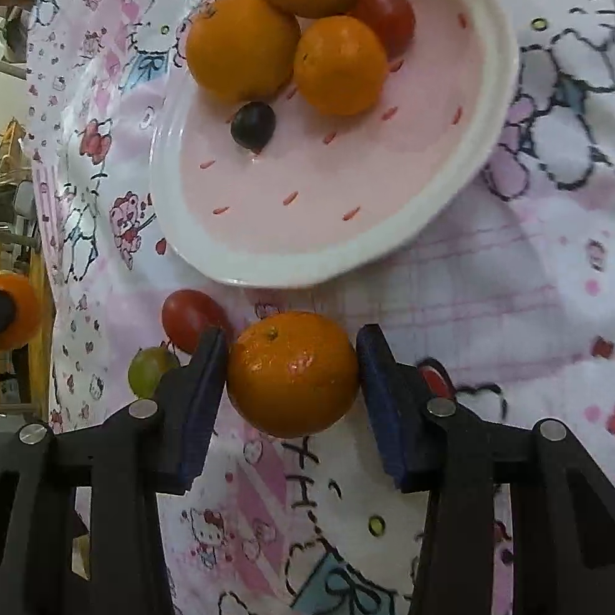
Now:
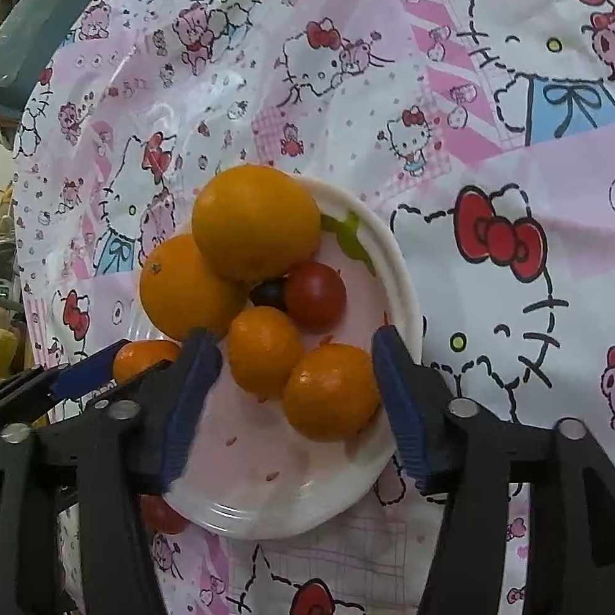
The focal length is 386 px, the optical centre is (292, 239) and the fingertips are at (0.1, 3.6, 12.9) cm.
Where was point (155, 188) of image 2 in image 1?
[192, 2]
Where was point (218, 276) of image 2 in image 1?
[280, 12]
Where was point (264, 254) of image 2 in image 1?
out of view
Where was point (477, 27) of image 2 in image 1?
out of view
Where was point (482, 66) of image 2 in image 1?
out of view
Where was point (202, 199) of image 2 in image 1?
out of view
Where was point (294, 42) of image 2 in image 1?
out of view
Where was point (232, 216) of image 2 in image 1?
out of view
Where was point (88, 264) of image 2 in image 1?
[113, 90]
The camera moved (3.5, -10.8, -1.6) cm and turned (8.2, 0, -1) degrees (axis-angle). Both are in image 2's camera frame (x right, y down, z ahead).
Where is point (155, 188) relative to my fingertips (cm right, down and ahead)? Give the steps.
Same point in image 1: (192, 2)
Lens distortion: too large to triangulate
Depth by eye: about 29.5 cm
Right of the camera: about -11.0 cm
Down from the camera: about -4.1 cm
From the fingertips = (right, down, depth) - fingertips = (-11.0, -4.1, 29.5) - (0.1, 3.6, 12.9) = (-11.1, -7.7, 16.6) cm
Between the fingers? no
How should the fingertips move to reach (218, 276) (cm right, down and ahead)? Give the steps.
Same point in image 1: (280, 12)
Lens distortion: too large to triangulate
Depth by eye: about 20.3 cm
Right of the camera = (x - centre x) * depth / focal length = (218 - 292) * 20.3 / 386 = -3.9 cm
Down from the camera = (y - centre y) * depth / focal length = (276 - 239) * 20.3 / 386 = 1.9 cm
From the fingertips = (right, down, depth) - fingertips = (-3.9, 1.9, 20.3) - (0.1, 3.6, 12.9) = (-4.0, -1.7, 7.4) cm
Between the fingers? no
